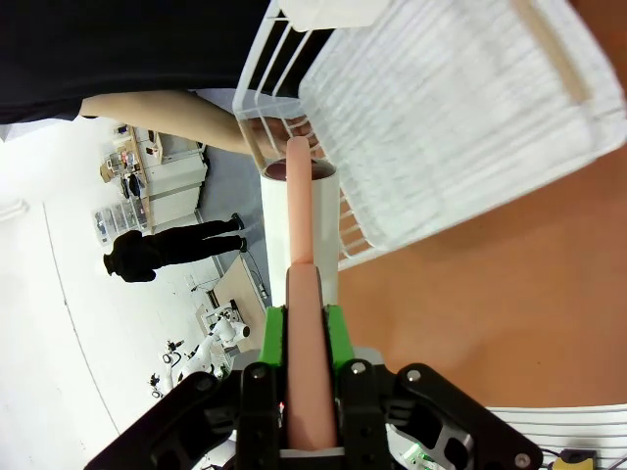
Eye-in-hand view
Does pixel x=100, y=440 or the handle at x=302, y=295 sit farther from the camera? pixel x=100, y=440
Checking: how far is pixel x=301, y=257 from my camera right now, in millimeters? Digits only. 177
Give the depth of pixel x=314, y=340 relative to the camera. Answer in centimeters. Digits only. 13
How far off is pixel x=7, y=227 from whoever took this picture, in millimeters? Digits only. 4058
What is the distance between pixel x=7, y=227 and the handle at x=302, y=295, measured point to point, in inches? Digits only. 244
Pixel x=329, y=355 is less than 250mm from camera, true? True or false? True.
